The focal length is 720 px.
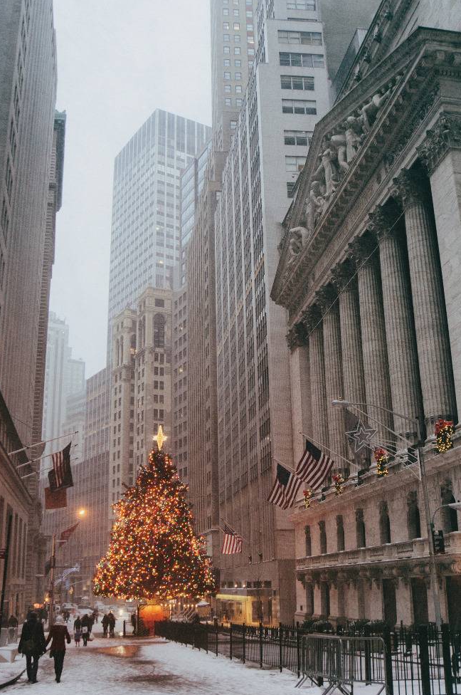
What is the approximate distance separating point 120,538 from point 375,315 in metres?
23.8

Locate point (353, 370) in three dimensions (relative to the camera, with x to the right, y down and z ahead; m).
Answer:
(9.18, 1.73, 53.55)

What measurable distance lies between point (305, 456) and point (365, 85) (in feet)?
82.7

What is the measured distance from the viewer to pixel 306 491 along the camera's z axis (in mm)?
53242

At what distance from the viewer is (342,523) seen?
5201 cm

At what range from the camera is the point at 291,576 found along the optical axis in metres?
70.3

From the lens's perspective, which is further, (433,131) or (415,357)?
(415,357)

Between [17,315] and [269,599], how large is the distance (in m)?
38.0

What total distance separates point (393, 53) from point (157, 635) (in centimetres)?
4287

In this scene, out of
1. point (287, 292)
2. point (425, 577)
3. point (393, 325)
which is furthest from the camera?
point (287, 292)

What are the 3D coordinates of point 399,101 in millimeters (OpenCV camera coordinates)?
(9953, -14453, 42414)

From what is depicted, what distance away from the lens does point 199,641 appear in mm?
36900

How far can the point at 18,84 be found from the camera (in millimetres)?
63027

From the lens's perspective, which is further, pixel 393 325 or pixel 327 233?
pixel 327 233

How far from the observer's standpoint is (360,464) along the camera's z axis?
1917 inches

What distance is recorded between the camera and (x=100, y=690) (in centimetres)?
1950

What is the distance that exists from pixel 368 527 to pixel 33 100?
57.7 m

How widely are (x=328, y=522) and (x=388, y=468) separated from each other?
14.0 metres

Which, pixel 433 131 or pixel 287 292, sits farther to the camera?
pixel 287 292

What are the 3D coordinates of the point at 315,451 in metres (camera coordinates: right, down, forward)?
(4.64, 5.65, 39.09)

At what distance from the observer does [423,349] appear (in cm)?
3992

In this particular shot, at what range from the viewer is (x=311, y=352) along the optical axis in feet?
211

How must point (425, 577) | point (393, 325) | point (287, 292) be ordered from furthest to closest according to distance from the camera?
point (287, 292)
point (393, 325)
point (425, 577)
